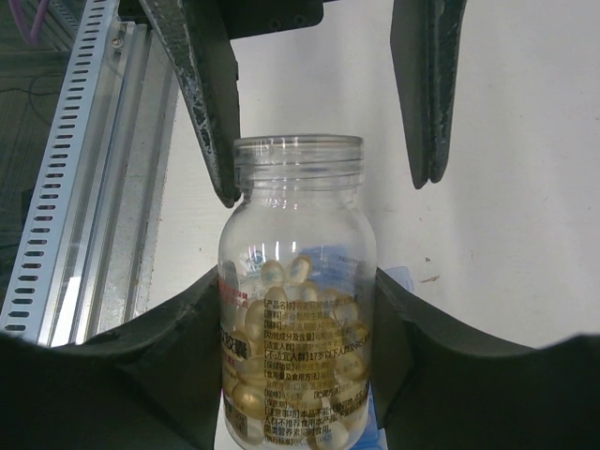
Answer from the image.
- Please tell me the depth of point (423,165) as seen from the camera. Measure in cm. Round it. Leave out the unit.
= 11
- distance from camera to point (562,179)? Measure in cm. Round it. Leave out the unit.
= 31
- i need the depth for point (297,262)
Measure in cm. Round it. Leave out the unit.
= 10
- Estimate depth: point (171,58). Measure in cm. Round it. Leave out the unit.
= 10
